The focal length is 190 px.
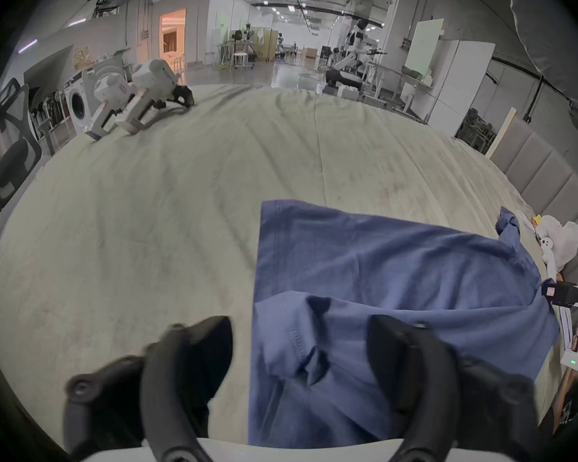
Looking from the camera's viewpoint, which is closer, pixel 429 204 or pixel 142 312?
pixel 142 312

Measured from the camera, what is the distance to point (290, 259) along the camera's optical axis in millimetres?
177

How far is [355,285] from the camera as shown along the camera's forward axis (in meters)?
0.165

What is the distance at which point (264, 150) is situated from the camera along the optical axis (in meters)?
0.296

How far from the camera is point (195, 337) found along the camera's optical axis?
0.232 ft

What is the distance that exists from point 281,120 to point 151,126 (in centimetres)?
32.4

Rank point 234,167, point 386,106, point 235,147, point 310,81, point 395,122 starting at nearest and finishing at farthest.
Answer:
point 234,167 → point 235,147 → point 395,122 → point 386,106 → point 310,81

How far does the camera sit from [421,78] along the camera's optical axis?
207.3 centimetres

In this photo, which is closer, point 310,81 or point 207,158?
point 207,158

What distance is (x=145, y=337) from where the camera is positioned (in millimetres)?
120

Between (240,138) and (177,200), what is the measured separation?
17.1cm

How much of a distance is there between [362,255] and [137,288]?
0.223m

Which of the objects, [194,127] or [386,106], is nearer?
[194,127]

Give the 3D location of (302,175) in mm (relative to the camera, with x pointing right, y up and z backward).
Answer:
(18, 78, -264)

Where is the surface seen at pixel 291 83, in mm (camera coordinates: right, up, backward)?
(10, 2694, -2889)

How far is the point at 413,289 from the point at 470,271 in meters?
0.133

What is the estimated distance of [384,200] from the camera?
0.254 m

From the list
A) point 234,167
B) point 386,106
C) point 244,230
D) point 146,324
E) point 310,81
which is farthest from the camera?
point 310,81

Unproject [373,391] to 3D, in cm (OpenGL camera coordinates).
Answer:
(6.5, -12.9, -11.0)

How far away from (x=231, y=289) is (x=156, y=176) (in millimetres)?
212

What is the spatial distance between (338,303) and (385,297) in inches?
1.78

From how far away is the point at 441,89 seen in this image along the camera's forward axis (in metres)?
1.860

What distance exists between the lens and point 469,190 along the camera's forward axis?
34.6 centimetres
